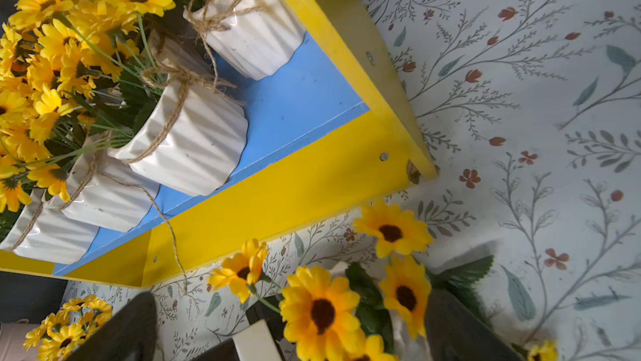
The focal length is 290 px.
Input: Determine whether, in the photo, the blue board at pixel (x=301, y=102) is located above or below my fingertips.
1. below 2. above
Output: 2.
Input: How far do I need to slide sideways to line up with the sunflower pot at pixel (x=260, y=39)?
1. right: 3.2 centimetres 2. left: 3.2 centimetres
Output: 2.
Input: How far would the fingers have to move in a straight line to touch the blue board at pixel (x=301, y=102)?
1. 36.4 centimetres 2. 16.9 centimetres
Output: 2.
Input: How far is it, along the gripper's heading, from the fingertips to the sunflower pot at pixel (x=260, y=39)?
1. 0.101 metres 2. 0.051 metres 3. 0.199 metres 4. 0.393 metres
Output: 3.
